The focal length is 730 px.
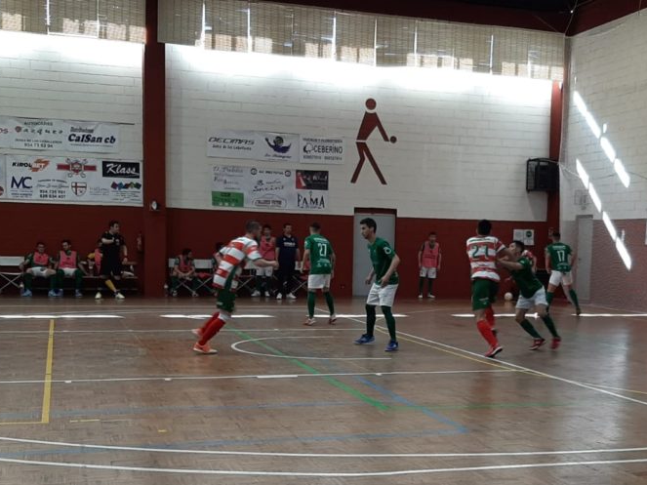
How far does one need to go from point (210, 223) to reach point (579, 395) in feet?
49.5

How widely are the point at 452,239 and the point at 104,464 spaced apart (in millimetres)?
19114

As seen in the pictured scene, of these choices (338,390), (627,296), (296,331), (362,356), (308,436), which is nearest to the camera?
(308,436)

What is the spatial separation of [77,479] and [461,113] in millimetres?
20198

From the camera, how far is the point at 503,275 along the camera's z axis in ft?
78.4

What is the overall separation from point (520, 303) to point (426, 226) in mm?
11651

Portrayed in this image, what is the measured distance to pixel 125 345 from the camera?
36.1 feet

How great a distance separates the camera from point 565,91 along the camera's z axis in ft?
77.1

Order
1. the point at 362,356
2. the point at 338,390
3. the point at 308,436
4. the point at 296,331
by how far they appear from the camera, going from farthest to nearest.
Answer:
the point at 296,331 > the point at 362,356 > the point at 338,390 > the point at 308,436

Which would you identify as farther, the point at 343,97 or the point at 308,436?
the point at 343,97

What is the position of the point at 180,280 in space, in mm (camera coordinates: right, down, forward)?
(-4037, 1075, 21041)

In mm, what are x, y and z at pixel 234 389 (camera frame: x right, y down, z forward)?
(-949, 1584, 7969)

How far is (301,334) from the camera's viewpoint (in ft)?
42.0

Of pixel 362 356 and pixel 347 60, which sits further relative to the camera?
pixel 347 60

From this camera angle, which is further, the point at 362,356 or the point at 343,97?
the point at 343,97

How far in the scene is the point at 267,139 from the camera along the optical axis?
861 inches

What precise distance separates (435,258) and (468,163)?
3.37 metres

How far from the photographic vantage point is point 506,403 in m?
7.49

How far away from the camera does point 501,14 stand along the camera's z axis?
23.4 metres

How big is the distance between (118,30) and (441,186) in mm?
10597

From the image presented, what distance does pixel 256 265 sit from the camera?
10501mm

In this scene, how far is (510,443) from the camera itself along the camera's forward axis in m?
5.98

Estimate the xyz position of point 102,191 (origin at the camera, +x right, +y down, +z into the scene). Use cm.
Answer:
(-613, -141, 2089)
